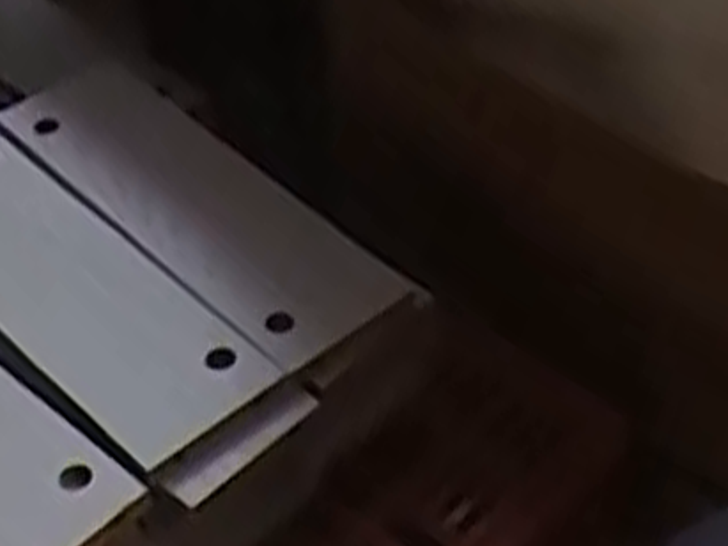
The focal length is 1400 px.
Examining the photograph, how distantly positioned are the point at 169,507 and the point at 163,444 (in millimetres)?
28

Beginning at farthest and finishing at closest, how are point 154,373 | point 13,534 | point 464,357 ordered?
point 464,357, point 154,373, point 13,534

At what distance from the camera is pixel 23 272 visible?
2.327 ft

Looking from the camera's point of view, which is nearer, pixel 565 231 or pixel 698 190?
pixel 698 190

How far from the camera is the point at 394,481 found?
2.355 feet

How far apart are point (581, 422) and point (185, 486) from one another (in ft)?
0.961

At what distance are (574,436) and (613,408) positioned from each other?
0.114 feet

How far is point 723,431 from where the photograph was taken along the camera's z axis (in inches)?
30.81

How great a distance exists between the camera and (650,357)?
0.764 meters

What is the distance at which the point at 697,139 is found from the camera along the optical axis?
0.847 meters

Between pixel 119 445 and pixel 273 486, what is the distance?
81 millimetres

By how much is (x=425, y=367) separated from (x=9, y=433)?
205 mm

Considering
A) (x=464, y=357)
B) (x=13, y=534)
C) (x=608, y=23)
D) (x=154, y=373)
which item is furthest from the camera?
(x=608, y=23)

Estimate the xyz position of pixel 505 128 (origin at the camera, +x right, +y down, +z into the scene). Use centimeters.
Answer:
(7.4, -7.6, 73.0)

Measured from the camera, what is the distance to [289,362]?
0.658 metres

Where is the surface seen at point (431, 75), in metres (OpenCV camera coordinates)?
(0.037, -0.109, 0.769)

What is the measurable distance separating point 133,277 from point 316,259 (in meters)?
0.089

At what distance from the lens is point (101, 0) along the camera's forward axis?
1227mm

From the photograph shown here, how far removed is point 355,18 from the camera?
80.1 centimetres

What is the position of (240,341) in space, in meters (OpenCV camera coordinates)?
(-0.058, 0.032, 0.664)

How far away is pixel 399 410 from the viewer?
2.330 ft

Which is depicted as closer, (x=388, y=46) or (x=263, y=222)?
(x=263, y=222)
